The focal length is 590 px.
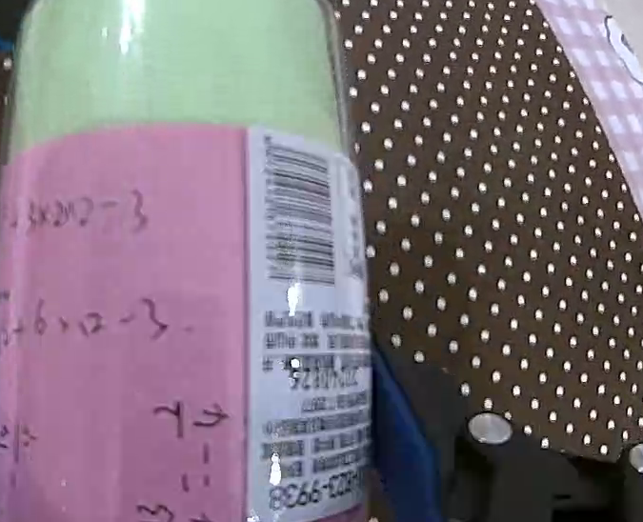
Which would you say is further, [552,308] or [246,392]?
[552,308]

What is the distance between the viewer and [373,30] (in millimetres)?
242

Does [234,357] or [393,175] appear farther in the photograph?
[393,175]

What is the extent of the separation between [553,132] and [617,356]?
0.108 m

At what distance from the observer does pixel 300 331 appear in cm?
6.6

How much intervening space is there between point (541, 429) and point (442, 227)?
8.8cm

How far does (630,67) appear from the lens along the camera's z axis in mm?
326

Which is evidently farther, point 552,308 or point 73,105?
point 552,308

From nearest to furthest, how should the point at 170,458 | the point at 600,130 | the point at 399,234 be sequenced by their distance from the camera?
the point at 170,458
the point at 399,234
the point at 600,130

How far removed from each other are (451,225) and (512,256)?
31mm

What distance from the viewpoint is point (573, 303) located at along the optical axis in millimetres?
235

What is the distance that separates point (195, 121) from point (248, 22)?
1.6 cm

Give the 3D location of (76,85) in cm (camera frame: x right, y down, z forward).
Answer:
(-2.9, -2.1, 6.4)

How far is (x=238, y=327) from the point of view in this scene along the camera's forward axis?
0.203 ft

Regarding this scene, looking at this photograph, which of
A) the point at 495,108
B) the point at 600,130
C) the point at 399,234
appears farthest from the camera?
the point at 600,130

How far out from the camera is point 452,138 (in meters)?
0.238

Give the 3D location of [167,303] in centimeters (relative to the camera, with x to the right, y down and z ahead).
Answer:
(-1.6, 0.5, 6.0)

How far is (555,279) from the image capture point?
9.25 inches

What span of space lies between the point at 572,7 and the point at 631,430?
0.246 m

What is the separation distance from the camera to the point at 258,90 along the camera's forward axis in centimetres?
6.8

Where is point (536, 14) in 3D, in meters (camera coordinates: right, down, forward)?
(0.130, -0.131, 0.300)

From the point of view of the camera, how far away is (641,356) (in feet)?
0.799
